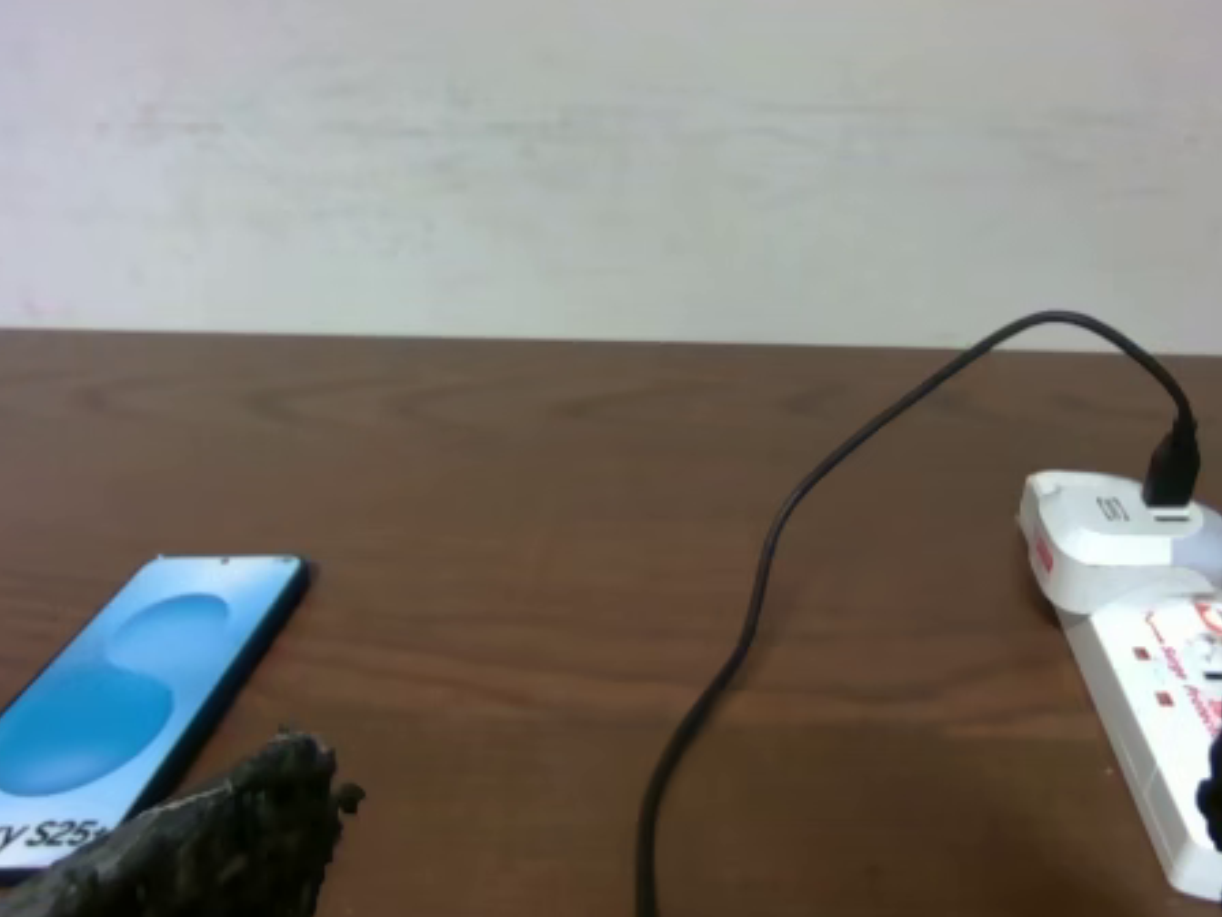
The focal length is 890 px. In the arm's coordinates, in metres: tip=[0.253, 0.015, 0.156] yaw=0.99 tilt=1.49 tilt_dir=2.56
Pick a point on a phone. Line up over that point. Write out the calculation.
Phone: pixel (77, 757)
Spot straight below the gripper: below the image
Offset right in the image ≈ -0.221 m
Offset up in the image ≈ 0.143 m
Image right, in the arm's axes = (cos(yaw), sin(yaw)) = (cos(0.99), sin(0.99)) = (0.549, 0.836)
Image up, in the arm's axes = (-sin(yaw), cos(yaw)) = (-0.836, 0.549)
Move = offset right × image right + offset up × image up = -0.221 × (0.549, 0.836) + 0.143 × (-0.836, 0.549) = (-0.241, -0.106) m
Target = tip + move = (0.253, 0.015) + (-0.241, -0.106) = (0.012, -0.091) m
Length of the move = √((-0.241)² + (-0.106)²) = 0.263 m
Lined up already (within 0.02 m)? 0.263 ≥ 0.02, so no
